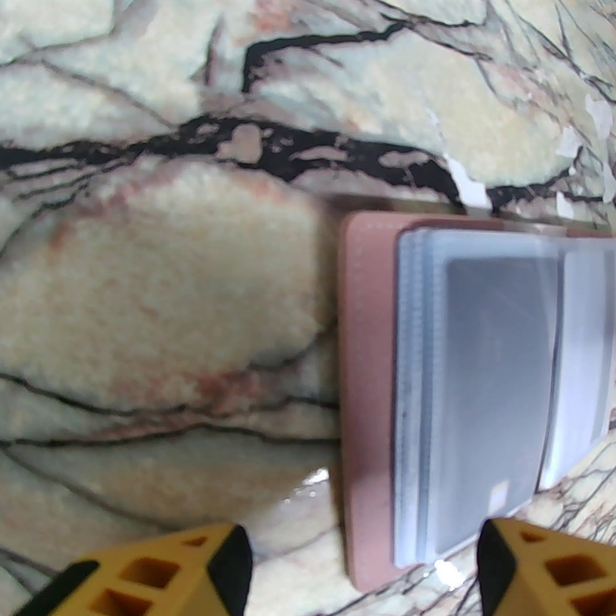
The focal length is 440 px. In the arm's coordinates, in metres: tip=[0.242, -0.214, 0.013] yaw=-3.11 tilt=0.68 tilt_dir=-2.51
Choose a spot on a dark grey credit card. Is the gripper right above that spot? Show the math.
Dark grey credit card: pixel (492, 393)
Spot straight below the gripper: (302, 496)
Offset right in the picture ≈ 0.056 m
Offset up in the picture ≈ 0.022 m
Picture right, in the arm's axes = (cos(yaw), sin(yaw)) = (cos(-3.11), sin(-3.11)) = (-1.000, -0.032)
Picture up, in the arm's axes = (-sin(yaw), cos(yaw)) = (0.032, -1.000)
Move = offset right · picture right + offset up · picture up = 0.056 · (-1.000, -0.032) + 0.022 · (0.032, -1.000) = (-0.055, -0.024) m
Target = tip + move = (0.242, -0.214) + (-0.055, -0.024) = (0.187, -0.238) m
Length of the move = √((-0.055)² + (-0.024)²) = 0.060 m
Lined up (within 0.02 m)? 0.060 ≥ 0.02, so no
